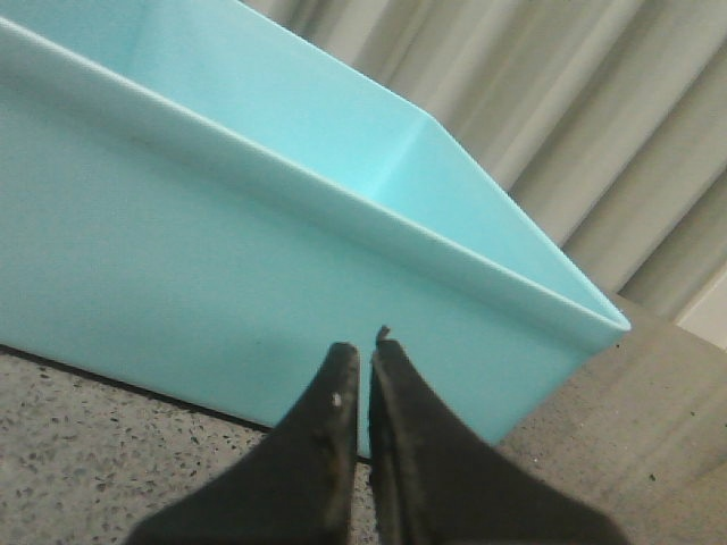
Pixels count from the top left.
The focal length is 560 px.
**What distance is there between point (577, 361) and point (306, 367)? [cm] Return JSON.**
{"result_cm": 9.7}

**Give me the range from the camera to point (695, 55). [cm] Return JSON.**
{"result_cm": 66.1}

**Which has the larger depth value, point (577, 361) or point (456, 115)? Return JSON.**
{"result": "point (456, 115)"}

**Depth to point (306, 367), please. [cm] Return JSON.**
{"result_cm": 19.4}

**Measure the straight-line distance from point (152, 199) to point (633, 30). [cm] Return JSON.**
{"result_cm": 68.7}

**How far are point (695, 55) and point (456, 115) from each other? [cm] Return JSON.**
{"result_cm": 28.6}

